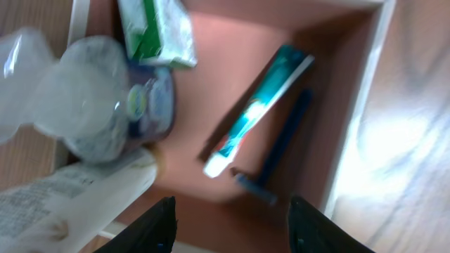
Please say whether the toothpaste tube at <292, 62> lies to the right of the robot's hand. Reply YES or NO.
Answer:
YES
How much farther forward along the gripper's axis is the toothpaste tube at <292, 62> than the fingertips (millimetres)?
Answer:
about 149 millimetres
